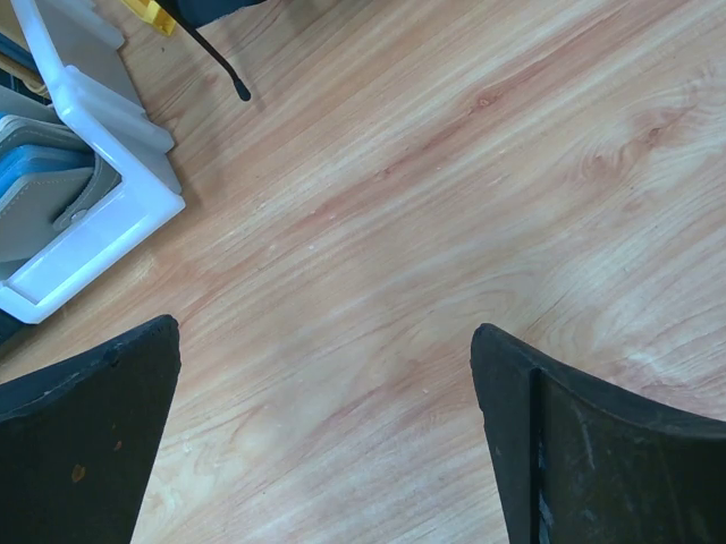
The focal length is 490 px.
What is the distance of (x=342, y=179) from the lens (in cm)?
24.6

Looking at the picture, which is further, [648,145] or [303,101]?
[303,101]

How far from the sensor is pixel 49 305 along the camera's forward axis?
26.2 centimetres

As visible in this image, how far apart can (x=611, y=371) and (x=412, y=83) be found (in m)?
0.158

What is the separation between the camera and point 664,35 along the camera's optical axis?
20.6cm

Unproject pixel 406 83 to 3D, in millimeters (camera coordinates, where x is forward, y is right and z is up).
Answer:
(241, 21, 94)

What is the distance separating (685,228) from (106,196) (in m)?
0.259

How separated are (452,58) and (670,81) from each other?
93 mm

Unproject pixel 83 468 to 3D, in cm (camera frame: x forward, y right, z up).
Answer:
(9.2, -5.5, -3.8)

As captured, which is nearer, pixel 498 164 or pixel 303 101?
pixel 498 164

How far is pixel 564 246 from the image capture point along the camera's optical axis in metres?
0.209

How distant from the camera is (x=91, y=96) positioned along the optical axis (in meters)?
0.220

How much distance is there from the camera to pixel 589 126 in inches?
8.31

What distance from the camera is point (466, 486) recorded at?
8.26 inches

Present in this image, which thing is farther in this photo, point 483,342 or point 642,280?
point 642,280

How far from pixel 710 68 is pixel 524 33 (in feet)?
0.248

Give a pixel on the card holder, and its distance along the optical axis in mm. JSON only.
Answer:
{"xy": [15, 209], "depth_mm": 204}

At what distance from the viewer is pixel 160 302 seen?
0.903 ft
